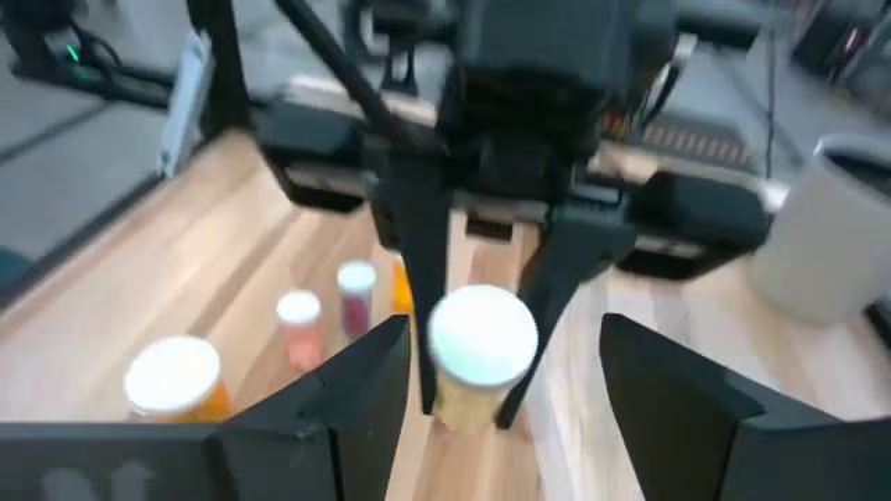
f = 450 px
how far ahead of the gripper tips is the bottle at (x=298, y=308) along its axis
162 mm

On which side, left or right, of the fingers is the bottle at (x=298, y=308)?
left

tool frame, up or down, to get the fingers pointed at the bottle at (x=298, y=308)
down

